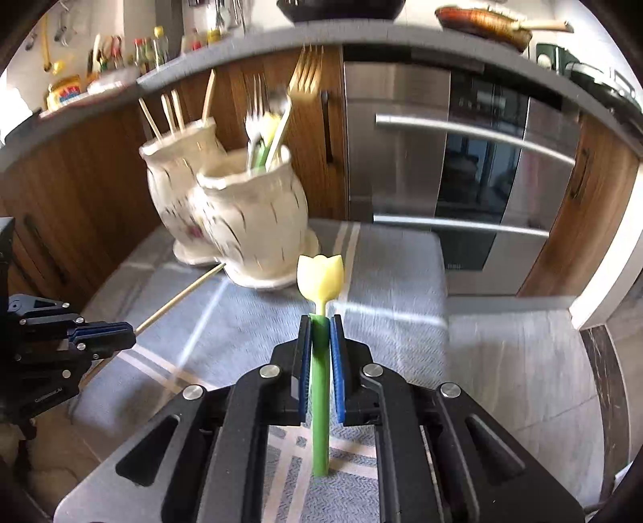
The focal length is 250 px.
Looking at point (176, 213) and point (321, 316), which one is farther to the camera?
point (176, 213)

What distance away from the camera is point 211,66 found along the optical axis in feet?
1.091

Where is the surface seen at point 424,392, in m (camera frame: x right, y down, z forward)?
(0.035, 0.043, 0.069)

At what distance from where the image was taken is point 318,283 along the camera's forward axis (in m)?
0.137

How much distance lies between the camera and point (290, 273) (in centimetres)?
21.8

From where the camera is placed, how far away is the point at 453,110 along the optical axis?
0.351m

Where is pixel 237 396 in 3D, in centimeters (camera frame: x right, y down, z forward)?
(-2.5, 4.0, 6.5)

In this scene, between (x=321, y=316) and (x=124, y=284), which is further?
(x=124, y=284)

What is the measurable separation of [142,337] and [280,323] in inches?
5.94

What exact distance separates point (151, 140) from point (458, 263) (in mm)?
867

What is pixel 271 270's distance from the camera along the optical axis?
8.48 inches

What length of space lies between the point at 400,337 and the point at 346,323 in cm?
4.7

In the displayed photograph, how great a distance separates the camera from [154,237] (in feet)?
1.106

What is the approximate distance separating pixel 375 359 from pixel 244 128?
0.480 meters

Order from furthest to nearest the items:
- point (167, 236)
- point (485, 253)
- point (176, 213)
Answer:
point (485, 253) → point (167, 236) → point (176, 213)

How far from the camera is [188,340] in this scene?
199 mm

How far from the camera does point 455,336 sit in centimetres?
69.6

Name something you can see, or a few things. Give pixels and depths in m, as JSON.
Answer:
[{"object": "tulip-headed plastic utensil", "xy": [320, 278], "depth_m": 0.138}]
